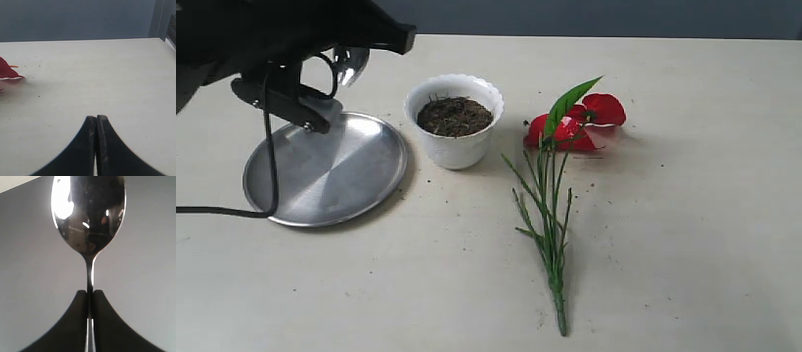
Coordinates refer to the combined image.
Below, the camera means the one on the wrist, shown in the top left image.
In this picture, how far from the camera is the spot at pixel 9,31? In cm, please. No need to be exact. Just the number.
84
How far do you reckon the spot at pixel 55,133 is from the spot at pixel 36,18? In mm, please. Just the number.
653
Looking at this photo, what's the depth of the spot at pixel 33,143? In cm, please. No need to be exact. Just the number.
31
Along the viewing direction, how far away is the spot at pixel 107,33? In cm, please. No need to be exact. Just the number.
90
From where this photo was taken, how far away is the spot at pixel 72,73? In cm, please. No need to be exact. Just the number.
47
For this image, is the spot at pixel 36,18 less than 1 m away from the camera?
yes
